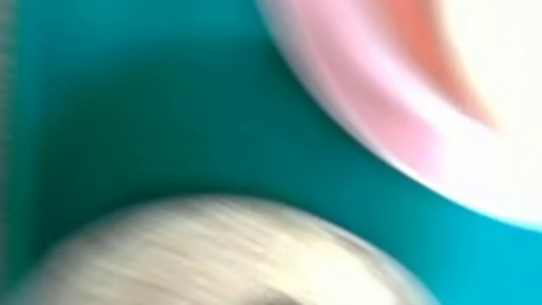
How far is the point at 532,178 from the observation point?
192mm

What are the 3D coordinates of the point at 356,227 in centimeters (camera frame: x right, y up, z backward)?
(2.7, -2.4, -21.3)

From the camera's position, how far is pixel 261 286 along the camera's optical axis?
202mm

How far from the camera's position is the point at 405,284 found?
0.715ft

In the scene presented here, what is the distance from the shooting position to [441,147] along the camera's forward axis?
0.617 feet

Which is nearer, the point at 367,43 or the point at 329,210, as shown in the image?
the point at 367,43

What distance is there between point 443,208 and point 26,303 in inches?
5.30

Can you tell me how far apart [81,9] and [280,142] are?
0.068 meters

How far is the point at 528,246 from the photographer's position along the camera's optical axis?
0.714ft

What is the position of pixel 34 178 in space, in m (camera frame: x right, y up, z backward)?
(-0.071, -0.008, -0.205)

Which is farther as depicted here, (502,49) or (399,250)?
(399,250)

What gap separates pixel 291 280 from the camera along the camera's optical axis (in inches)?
7.98

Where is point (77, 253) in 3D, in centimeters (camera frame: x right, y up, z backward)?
(-6.0, -3.1, -21.0)

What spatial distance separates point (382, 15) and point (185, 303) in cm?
10.0

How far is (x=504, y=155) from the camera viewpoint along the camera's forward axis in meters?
0.192

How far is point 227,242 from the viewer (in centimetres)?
20.3

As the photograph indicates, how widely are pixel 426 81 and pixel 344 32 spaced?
26mm

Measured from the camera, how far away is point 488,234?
0.709ft

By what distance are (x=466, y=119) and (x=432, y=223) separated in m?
0.039

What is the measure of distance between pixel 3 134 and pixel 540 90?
155 mm
